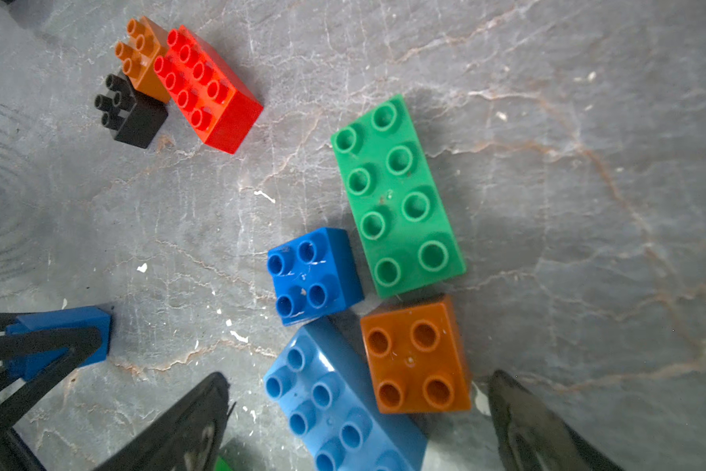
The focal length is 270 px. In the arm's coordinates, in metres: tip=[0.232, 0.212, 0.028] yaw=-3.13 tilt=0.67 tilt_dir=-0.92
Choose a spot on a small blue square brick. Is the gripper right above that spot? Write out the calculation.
Small blue square brick: at (310, 265)
Spot straight below the gripper: (362, 382)
Error right in the image ≈ -0.025 m
Error up in the image ≈ 0.038 m
Image right, in the arm's axes = (cos(yaw), sin(yaw)) = (cos(-3.13), sin(-3.13)) = (-1.000, -0.012)
Image up, in the arm's axes = (-sin(yaw), cos(yaw)) = (0.012, -1.000)
Move = error right × image right + error up × image up = -0.025 × (-1.000, -0.012) + 0.038 × (0.012, -1.000) = (0.025, -0.038) m
Goal = tip + move = (0.232, 0.212) + (0.025, -0.038) = (0.257, 0.174) m
Distance to move = √(0.025² + (-0.038)²) = 0.045 m
Lined up (within 0.02 m)? 0.045 ≥ 0.02, so no
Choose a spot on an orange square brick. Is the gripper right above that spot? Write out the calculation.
Orange square brick: at (413, 341)
Spot straight below the gripper: (362, 382)
Error right in the image ≈ 0.019 m
Error up in the image ≈ 0.017 m
Image right, in the arm's axes = (cos(yaw), sin(yaw)) = (cos(-3.13), sin(-3.13)) = (-1.000, -0.012)
Image up, in the arm's axes = (-sin(yaw), cos(yaw)) = (0.012, -1.000)
Move = error right × image right + error up × image up = 0.019 × (-1.000, -0.012) + 0.017 × (0.012, -1.000) = (-0.019, -0.017) m
Goal = tip + move = (0.232, 0.212) + (-0.019, -0.017) = (0.213, 0.195) m
Distance to move = √((-0.019)² + (-0.017)²) = 0.025 m
Lined up (within 0.02 m)? 0.025 ≥ 0.02, so no
